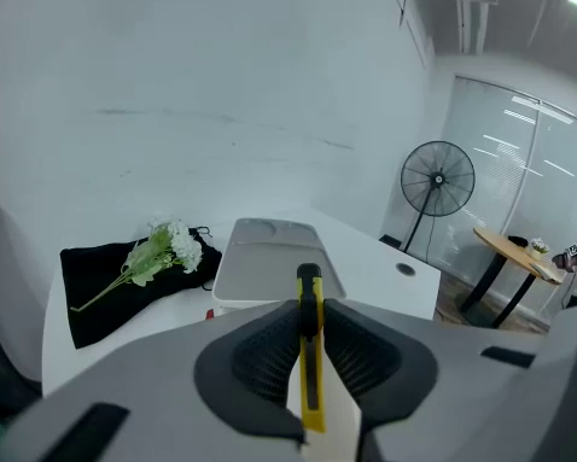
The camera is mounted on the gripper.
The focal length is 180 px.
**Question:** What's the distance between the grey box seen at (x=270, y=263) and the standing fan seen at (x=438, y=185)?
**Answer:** ~77.3 in.

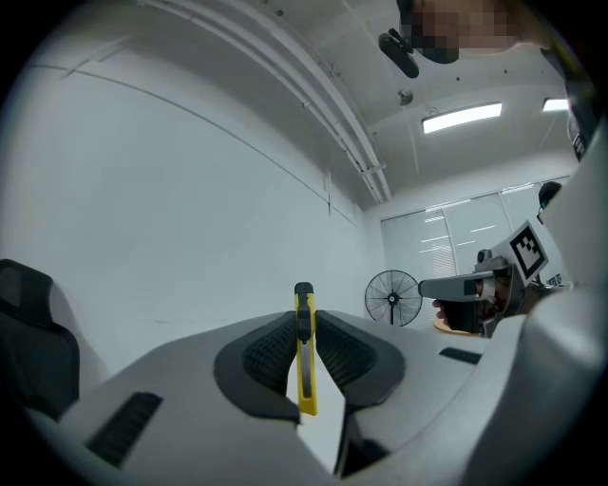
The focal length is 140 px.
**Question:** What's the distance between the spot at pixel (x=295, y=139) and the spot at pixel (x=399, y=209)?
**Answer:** ~78.8 in.

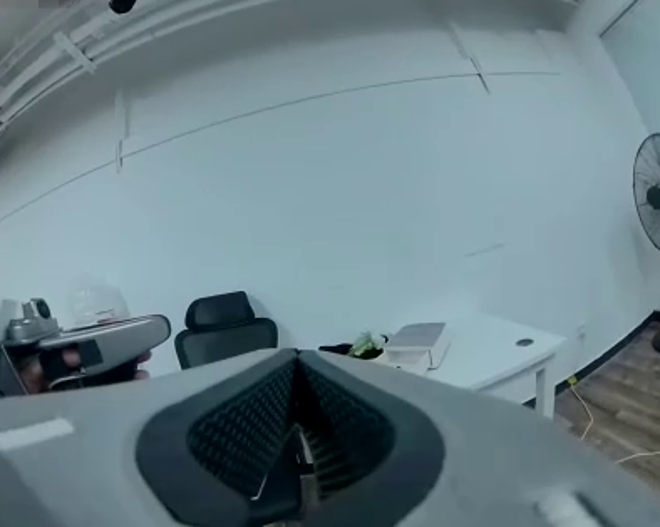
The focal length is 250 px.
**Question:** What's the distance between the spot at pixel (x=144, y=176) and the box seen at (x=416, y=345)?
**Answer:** ~66.7 in.

